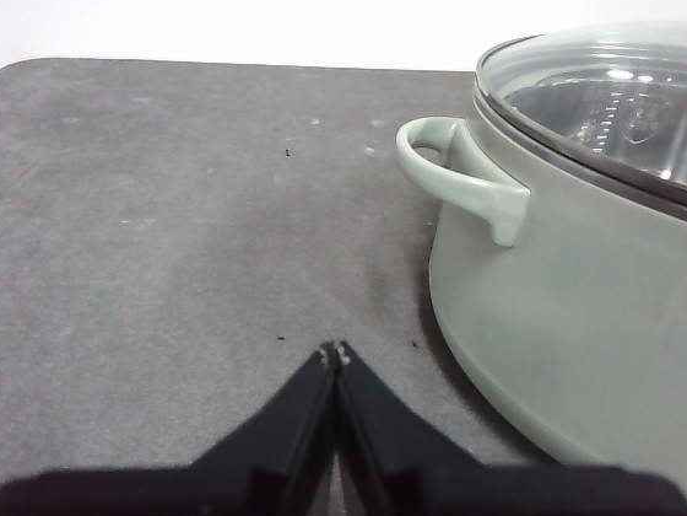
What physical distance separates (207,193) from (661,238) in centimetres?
33.8

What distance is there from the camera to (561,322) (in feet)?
0.67

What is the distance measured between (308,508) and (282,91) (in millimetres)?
607

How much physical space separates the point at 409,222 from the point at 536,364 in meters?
0.21

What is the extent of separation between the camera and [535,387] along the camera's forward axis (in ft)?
0.73

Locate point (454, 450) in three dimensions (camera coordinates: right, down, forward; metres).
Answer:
(0.017, 0.029, 0.085)

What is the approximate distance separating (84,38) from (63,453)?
2.090 ft

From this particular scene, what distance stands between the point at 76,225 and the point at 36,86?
0.33 metres

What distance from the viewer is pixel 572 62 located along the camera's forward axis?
311mm

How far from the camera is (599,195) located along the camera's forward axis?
7.05 inches

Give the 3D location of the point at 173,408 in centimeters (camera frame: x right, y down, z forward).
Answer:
(-8.0, 7.1, 26.5)

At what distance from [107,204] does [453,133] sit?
11.02 inches

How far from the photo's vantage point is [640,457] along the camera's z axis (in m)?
0.20

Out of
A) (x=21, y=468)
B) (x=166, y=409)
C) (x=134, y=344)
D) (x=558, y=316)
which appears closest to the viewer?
(x=558, y=316)

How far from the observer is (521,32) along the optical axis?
74.6 centimetres

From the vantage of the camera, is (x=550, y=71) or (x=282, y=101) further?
(x=282, y=101)

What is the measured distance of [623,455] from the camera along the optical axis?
20.4cm

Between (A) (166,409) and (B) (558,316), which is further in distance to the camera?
(A) (166,409)

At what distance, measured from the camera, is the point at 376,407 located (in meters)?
0.10

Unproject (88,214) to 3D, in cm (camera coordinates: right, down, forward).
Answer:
(-18.5, -3.2, 40.2)

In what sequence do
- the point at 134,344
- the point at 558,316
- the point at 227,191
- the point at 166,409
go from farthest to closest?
the point at 227,191
the point at 134,344
the point at 166,409
the point at 558,316

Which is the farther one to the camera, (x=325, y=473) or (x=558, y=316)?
(x=558, y=316)

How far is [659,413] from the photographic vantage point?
190mm
